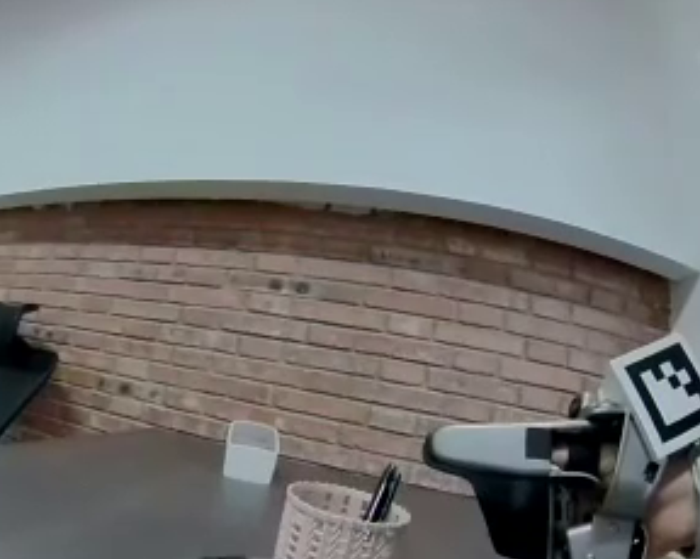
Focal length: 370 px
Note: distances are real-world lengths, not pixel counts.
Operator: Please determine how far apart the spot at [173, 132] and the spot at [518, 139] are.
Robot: 93.7cm.
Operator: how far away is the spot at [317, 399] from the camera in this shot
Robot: 91.5cm.
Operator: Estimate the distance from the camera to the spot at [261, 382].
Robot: 92.1cm.
